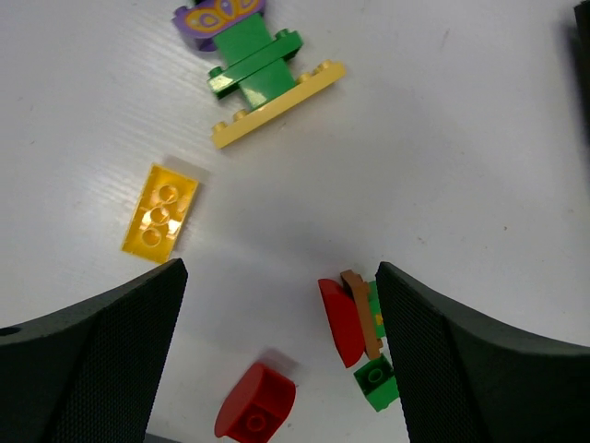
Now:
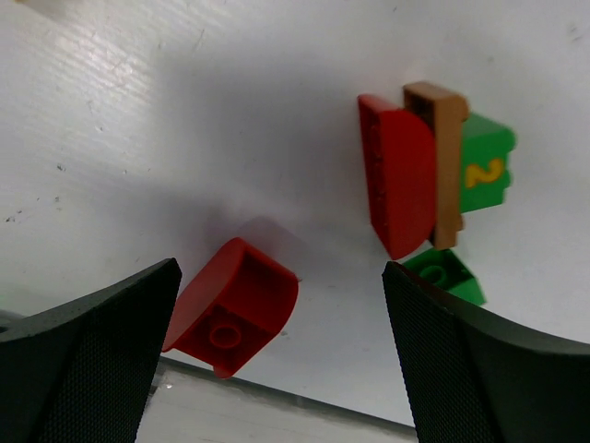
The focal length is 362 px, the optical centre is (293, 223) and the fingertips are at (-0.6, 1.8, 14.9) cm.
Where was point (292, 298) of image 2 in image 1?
[292, 397]
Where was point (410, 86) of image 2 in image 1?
[343, 273]
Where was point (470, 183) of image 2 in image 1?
[379, 322]
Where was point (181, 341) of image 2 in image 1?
[231, 429]
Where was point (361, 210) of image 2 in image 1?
[329, 341]
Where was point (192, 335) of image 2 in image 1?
[237, 424]
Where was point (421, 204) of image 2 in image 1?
[355, 336]
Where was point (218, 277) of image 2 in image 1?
[250, 386]
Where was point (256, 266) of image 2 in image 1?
[271, 378]
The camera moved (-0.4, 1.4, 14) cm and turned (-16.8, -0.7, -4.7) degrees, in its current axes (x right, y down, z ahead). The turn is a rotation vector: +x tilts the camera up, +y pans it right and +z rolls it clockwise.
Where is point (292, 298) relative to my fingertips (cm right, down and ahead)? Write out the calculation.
In image 1: (292, 397)
Lens distortion: small, but the shift is too small to rely on once the turn is undone
Depth by eye ≈ 15.7 cm
Right of the camera = (x − centre x) × depth ÷ focal length = (292 − 293) × 15.7 ÷ 362 = 0.0 cm
Down from the camera = (y − centre y) × depth ÷ focal length = (298 − 223) × 15.7 ÷ 362 = 3.3 cm
Offset = (right, down, depth) − fingertips = (0.0, 3.3, 15.7) − (-0.6, 1.8, 14.9) = (0.6, 1.5, 0.8) cm
Between the fingers? maybe
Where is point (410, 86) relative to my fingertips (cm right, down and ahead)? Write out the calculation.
In image 1: (343, 273)
Lens distortion: small
Without the rotation = (343, 273) rotated by (16.8, 0.7, 4.7) degrees = (348, 170)
Disparity in y = 170 − 86 = 84 px
Pixels from centre = 170 − 223 = -53 px
Depth = (focal length × move down − pixels from centre × move ahead) ÷ disparity = (362 × 1.4 − (-53) × 14) ÷ 84 = (506.8 − (-742)) ÷ 84 = 1248.8 ÷ 84 = 14.9 cm
Right of the camera = (x − centre x) × depth ÷ focal length = (410 − 293) × 14.9 ÷ 362 = 4.8 cm
Down from the camera = (y − centre y) × depth ÷ focal length = (86 − 223) × 14.9 ÷ 362 = -5.6 cm
Offset = (right, down, depth) − fingertips = (4.8, -5.6, 14.9) − (-0.6, 1.8, 14.9) = (5.4, -7.4, 0.0) cm
Between the fingers? no
